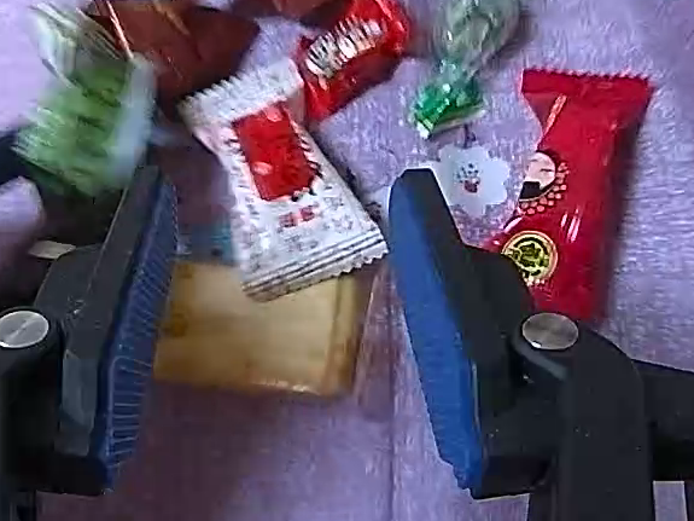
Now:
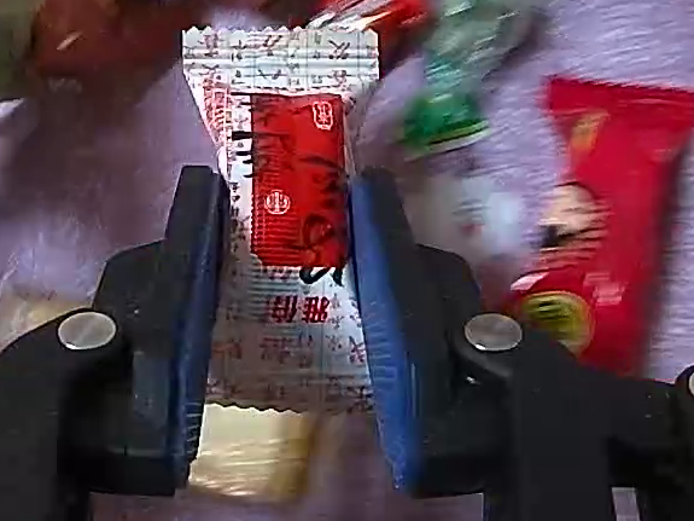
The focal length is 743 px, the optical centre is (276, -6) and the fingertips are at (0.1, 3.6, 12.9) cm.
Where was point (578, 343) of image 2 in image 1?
[546, 271]
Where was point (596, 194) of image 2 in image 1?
[564, 157]
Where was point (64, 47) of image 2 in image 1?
[148, 60]
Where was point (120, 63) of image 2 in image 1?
[198, 74]
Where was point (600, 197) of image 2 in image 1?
[567, 159]
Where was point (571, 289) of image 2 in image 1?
[542, 229]
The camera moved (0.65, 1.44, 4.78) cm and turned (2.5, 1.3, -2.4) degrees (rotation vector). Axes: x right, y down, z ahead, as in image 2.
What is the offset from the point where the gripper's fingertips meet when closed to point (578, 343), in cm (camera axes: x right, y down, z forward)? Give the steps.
Match in image 1: (546, 271)
Lens distortion: too large to triangulate
Depth by eye: about 11.3 cm
Right of the camera: about 5.3 cm
Down from the camera: about 6.2 cm
Offset = (right, down, depth) - fingertips = (5.3, 6.2, 11.3) - (0.1, 3.6, 12.9) = (5.2, 2.6, -1.6) cm
Between the fingers? no
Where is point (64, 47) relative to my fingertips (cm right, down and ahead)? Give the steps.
Match in image 1: (148, 60)
Lens distortion: small
Without the rotation = (148, 60) rotated by (-2.5, -1.3, 2.4) degrees = (127, 87)
Parallax in x = 127 - 64 = 63 px
Pixels from centre = 127 - 276 = -149 px
Depth = (focal length * move right - pixels from centre * move ahead) / parallax = (743 * 0.65 - (-149) * 4.78) / 63 = (482.95 - (-712.22)) / 63 = 1195.17 / 63 = 19.0 cm
Right of the camera: about -5.6 cm
Down from the camera: about 1.4 cm
Offset = (right, down, depth) - fingertips = (-5.6, 1.4, 19.0) - (0.1, 3.6, 12.9) = (-5.7, -2.2, 6.1) cm
Between the fingers? no
